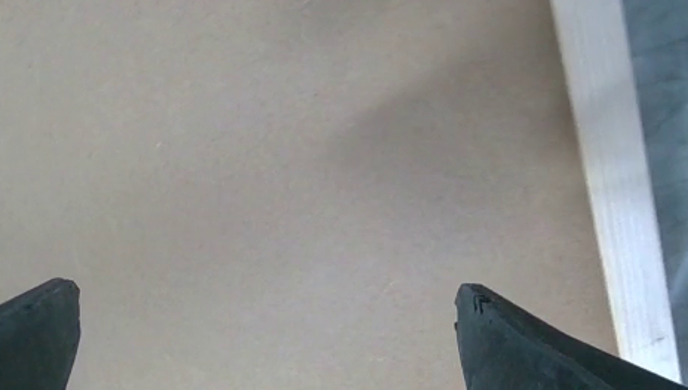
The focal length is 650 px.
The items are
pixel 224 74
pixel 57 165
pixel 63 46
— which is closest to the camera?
pixel 224 74

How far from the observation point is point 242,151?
234 millimetres

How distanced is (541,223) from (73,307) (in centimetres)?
13.9

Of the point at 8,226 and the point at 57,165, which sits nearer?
the point at 57,165

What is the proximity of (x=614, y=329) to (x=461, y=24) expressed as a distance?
106 millimetres

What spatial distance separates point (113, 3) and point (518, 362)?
0.629 ft

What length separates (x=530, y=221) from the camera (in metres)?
0.21

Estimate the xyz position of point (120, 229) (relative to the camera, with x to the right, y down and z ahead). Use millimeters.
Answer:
(-96, 15, 269)

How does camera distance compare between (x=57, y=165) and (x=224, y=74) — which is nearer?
(x=224, y=74)

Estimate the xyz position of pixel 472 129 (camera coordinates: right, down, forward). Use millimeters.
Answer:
(39, -20, 202)

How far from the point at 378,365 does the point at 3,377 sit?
164 mm

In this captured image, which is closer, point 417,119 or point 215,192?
point 417,119

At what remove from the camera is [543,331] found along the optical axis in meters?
0.11

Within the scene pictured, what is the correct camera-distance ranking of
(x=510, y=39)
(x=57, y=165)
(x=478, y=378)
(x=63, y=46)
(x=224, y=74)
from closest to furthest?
(x=478, y=378), (x=510, y=39), (x=224, y=74), (x=63, y=46), (x=57, y=165)

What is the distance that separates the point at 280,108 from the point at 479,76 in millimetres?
67

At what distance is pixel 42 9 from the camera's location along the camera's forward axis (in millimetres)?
242

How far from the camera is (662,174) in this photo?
18.8 cm

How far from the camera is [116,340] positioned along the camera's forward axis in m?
0.30

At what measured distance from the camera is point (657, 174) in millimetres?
188

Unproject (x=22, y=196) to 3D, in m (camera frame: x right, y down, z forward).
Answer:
(-0.148, 0.001, 0.284)

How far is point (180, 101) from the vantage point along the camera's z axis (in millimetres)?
235

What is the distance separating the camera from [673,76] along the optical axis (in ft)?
0.58

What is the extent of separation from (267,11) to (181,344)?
153 mm
